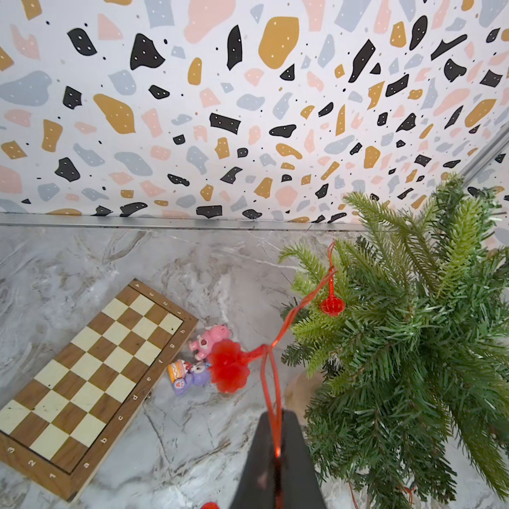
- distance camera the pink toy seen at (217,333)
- Looks like 17.7 inches.
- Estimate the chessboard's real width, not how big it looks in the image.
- Best guess: 4.7 inches.
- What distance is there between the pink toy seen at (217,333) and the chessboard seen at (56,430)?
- Estimated: 8.4 inches.
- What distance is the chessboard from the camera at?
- Somewhere near 12.7 inches.
